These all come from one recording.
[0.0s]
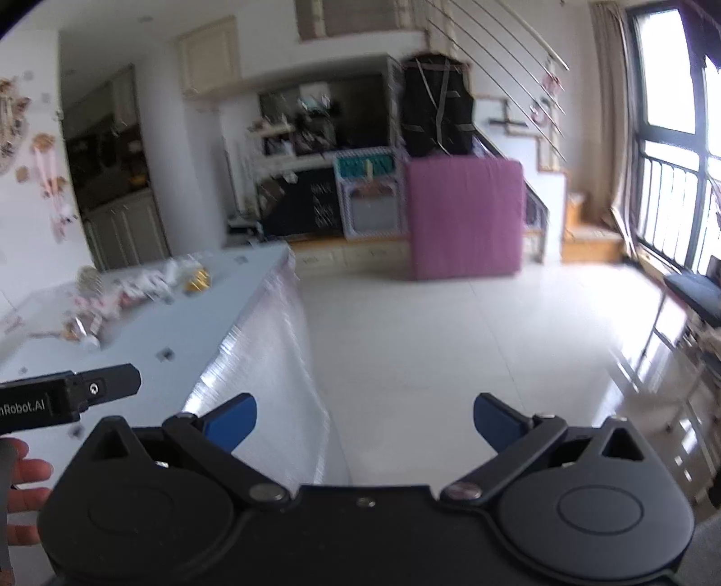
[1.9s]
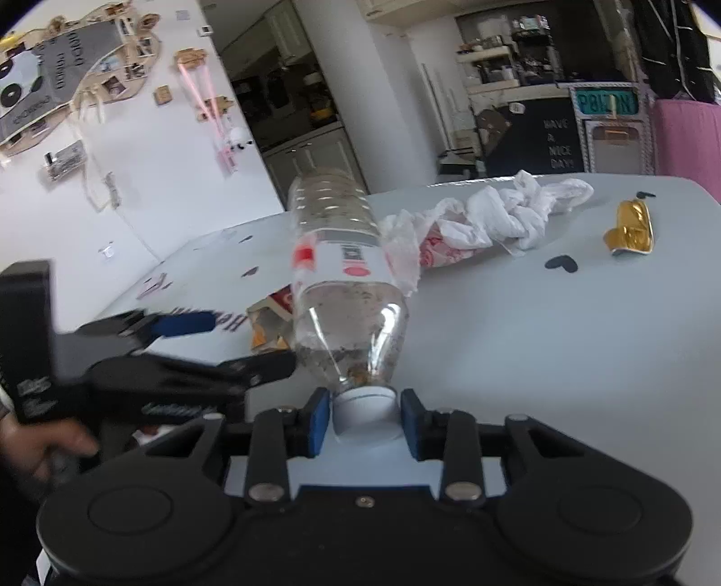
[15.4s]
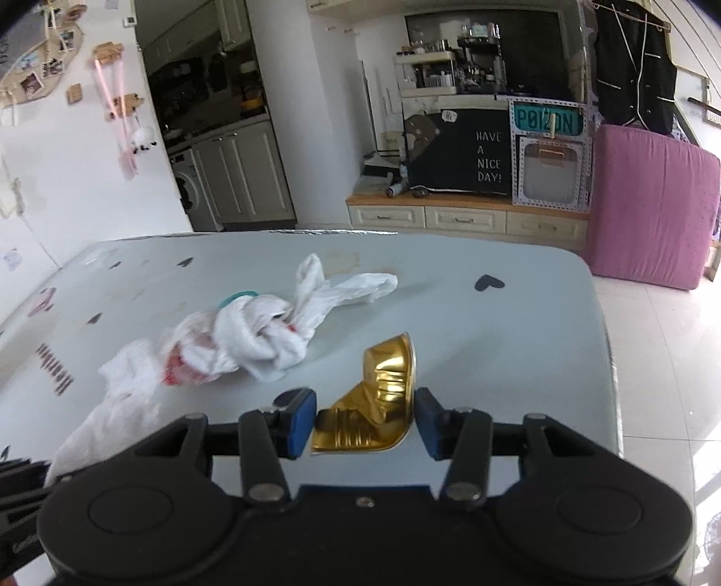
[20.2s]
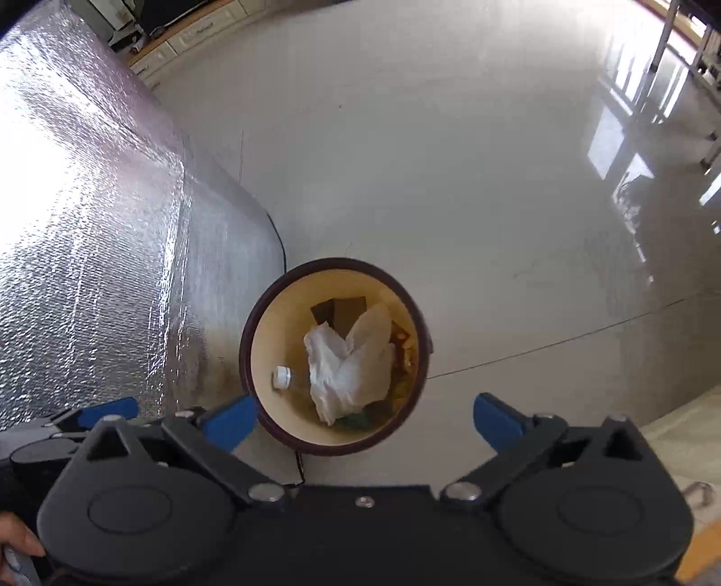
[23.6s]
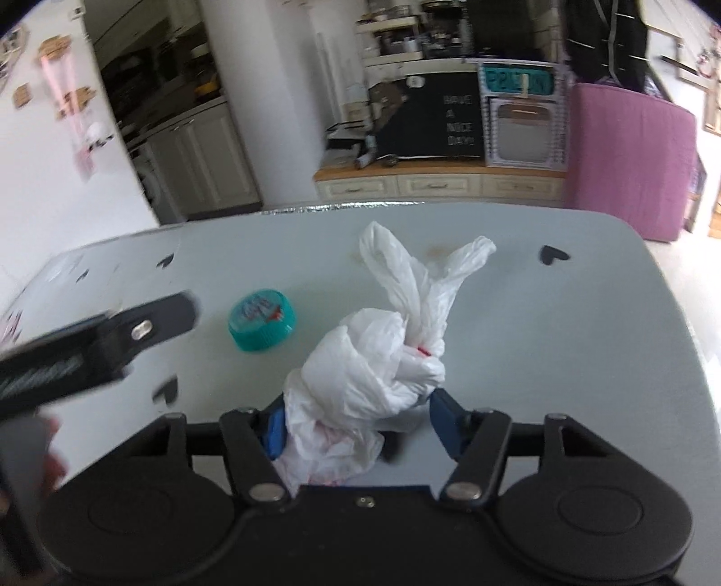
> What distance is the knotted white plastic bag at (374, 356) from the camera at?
0.13 metres
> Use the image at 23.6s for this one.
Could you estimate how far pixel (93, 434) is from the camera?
0.19 metres
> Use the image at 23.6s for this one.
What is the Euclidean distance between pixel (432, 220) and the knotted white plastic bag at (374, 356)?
0.21 metres
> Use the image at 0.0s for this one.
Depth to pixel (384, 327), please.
1.78 metres
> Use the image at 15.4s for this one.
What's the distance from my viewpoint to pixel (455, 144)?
1.64 metres
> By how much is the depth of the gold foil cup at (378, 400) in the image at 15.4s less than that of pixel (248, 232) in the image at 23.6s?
0.23 metres
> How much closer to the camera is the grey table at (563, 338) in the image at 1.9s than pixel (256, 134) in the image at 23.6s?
1.60 metres
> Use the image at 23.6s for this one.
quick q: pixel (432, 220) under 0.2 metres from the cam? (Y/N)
N
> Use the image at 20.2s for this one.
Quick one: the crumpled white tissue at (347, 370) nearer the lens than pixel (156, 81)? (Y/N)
Y
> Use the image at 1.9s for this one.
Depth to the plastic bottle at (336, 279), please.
0.15 metres
